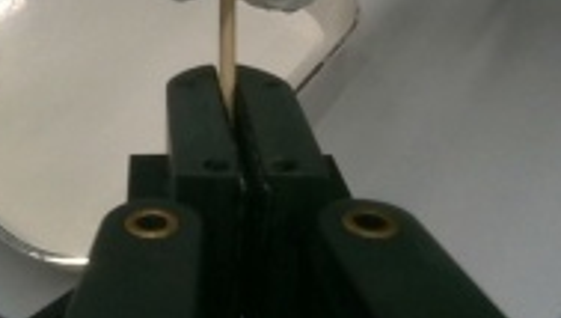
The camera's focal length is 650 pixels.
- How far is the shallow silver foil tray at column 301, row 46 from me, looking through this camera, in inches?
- 9.1 in
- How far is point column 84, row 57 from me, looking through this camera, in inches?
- 8.3 in
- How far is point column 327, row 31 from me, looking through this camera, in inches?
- 9.2 in
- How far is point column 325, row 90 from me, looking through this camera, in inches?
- 8.8 in
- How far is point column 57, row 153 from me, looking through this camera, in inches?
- 7.3 in
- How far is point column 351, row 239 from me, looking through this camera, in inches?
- 2.8 in
